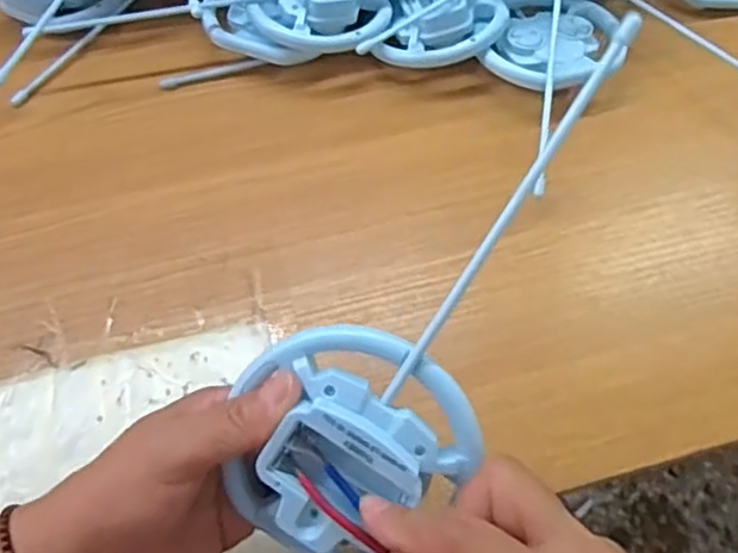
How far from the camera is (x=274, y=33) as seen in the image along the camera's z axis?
53.0 cm

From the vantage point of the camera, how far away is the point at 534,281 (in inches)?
18.93

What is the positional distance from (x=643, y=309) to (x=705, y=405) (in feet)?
0.207

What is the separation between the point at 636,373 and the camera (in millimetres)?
458

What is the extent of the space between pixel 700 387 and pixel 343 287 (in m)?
0.206

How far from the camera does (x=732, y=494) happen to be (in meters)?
1.204

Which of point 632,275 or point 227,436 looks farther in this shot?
point 632,275

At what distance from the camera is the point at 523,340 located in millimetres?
464

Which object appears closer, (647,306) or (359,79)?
(647,306)

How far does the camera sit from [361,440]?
0.990 feet

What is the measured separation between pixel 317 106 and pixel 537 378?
0.784 feet

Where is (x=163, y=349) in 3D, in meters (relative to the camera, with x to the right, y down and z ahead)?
(-0.120, 0.042, 0.447)

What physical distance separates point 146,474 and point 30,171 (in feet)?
0.977

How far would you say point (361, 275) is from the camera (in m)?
0.478

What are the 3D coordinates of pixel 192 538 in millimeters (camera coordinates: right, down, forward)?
(-77, 112, 341)

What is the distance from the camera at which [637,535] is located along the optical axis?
1170 millimetres

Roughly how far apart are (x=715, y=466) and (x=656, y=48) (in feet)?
2.668

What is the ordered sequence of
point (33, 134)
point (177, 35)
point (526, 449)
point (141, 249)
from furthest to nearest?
point (177, 35), point (33, 134), point (141, 249), point (526, 449)

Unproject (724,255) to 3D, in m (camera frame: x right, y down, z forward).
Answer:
(0.217, -0.015, 0.499)

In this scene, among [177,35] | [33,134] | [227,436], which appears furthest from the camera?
[177,35]

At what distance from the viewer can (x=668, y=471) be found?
121.5 centimetres

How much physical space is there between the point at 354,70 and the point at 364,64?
1.0cm

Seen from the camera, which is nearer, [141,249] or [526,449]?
[526,449]
